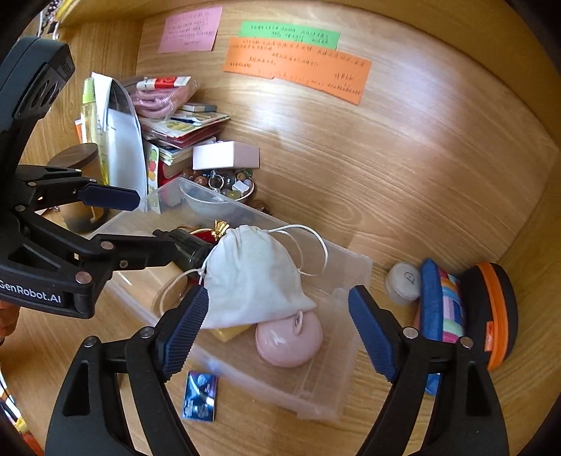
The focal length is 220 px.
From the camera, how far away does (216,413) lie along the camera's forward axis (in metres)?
0.14

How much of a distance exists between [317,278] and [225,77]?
32.2cm

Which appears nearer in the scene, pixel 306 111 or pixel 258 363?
pixel 258 363

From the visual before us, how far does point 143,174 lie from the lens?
265 mm

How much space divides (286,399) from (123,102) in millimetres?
362

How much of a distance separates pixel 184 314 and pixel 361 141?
270 mm

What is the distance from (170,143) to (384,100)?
0.915 feet

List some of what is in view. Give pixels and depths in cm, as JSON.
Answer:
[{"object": "pink round case", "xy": [289, 342], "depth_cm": 16.8}, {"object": "blue card", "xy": [201, 396], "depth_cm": 14.1}]

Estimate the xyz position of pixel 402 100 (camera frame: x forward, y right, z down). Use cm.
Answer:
(19.4, 15.2, -16.1)

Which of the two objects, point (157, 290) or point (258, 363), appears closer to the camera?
point (157, 290)

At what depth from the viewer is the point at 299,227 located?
0.23m

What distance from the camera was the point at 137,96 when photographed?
0.24 m

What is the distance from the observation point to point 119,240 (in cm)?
8.5

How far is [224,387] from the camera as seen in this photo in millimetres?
158

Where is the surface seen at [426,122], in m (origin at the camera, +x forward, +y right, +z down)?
(0.193, 0.184, -0.137)

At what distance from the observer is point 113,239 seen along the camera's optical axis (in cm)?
8.3

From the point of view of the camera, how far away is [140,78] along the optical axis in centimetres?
29.5

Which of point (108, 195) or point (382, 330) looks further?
point (108, 195)
